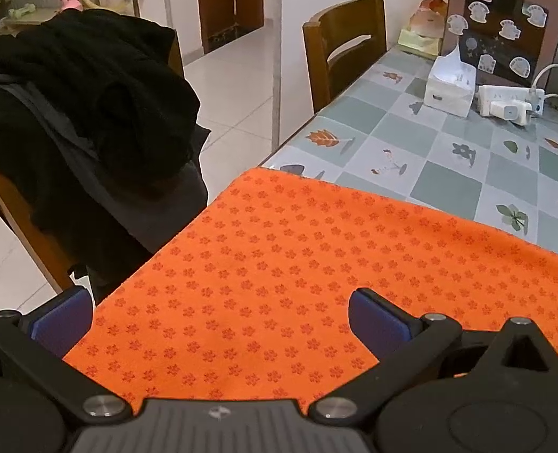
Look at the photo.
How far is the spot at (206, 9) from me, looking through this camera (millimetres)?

2834 millimetres

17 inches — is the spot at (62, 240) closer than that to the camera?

Nope

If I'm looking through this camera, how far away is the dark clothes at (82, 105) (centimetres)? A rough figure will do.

47 centimetres

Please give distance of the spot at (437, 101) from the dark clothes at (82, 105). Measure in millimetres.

615 millimetres

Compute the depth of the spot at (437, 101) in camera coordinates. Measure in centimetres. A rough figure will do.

69 centimetres

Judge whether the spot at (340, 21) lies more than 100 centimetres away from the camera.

Nope

